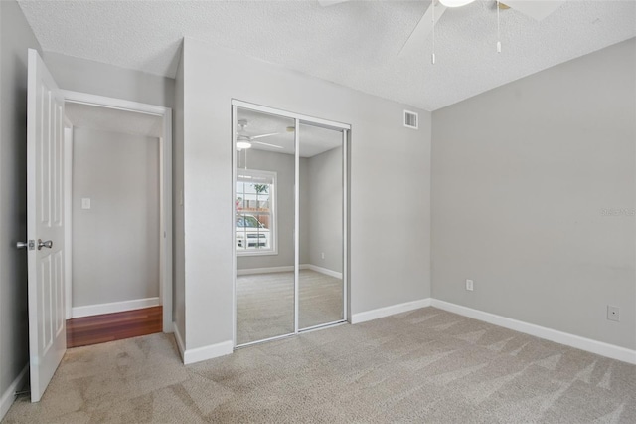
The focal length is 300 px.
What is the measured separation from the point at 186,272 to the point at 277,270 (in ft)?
3.00

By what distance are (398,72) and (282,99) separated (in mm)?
1149

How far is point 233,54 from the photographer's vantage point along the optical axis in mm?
2574

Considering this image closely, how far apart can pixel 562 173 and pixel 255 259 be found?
2.95 meters

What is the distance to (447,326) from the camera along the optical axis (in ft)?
10.3

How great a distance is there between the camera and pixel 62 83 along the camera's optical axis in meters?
2.58

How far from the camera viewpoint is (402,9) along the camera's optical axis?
2.03 m

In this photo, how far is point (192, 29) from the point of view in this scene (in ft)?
7.39

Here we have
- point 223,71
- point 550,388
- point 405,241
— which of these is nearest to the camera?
point 550,388

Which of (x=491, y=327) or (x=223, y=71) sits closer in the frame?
(x=223, y=71)

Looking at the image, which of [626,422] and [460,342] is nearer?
[626,422]

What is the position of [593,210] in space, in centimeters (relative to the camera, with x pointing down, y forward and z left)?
(-1, 258, -235)

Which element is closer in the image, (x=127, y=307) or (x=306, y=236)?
(x=306, y=236)

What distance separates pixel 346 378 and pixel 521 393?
3.70 feet

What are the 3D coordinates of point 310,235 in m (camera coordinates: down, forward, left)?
(0.24, 3.17, 0.08)

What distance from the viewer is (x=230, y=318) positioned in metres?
2.53

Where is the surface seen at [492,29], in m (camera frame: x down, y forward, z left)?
(-1.35, 2.24, -1.29)

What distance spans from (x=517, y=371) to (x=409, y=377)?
824 mm

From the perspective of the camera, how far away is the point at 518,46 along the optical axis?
2473mm

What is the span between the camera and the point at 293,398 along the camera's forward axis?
1.90 meters

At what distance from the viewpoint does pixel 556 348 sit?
2.63 m

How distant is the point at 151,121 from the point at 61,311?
6.79 feet

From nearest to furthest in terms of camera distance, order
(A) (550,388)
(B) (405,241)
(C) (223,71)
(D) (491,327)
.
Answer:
1. (A) (550,388)
2. (C) (223,71)
3. (D) (491,327)
4. (B) (405,241)
